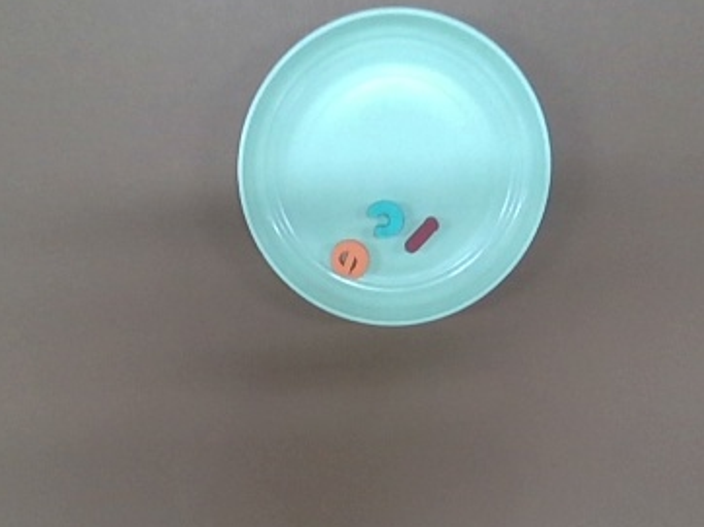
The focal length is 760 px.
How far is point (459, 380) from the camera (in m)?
0.56
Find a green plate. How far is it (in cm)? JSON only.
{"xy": [314, 90], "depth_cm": 47.4}
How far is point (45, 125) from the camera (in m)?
0.49
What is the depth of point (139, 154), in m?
0.49
